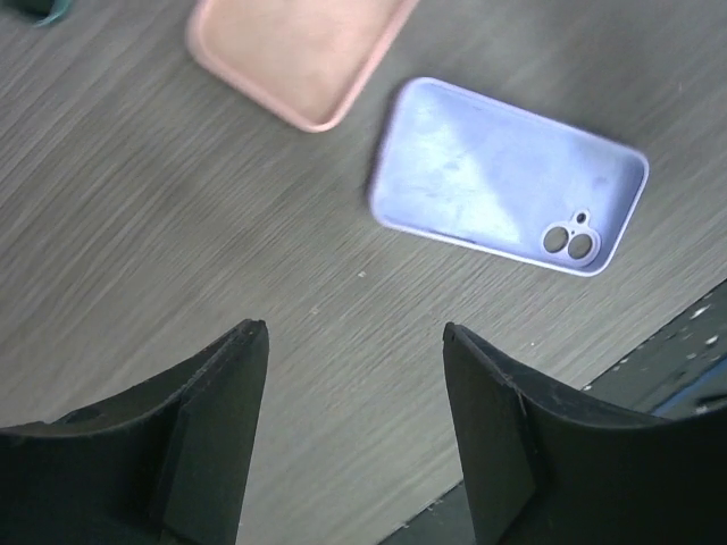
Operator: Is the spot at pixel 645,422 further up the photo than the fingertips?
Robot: No.
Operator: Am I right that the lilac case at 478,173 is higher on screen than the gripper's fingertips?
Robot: Yes.
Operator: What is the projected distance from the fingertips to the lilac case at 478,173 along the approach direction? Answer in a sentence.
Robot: Along the gripper's pointing direction, the lilac case at 478,173 lies ahead of the fingertips by 11.3 cm.
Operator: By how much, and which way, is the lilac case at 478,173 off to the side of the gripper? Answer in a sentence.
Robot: Compared with the fingertips, the lilac case at 478,173 sits off to the side by 6.6 cm to the right.
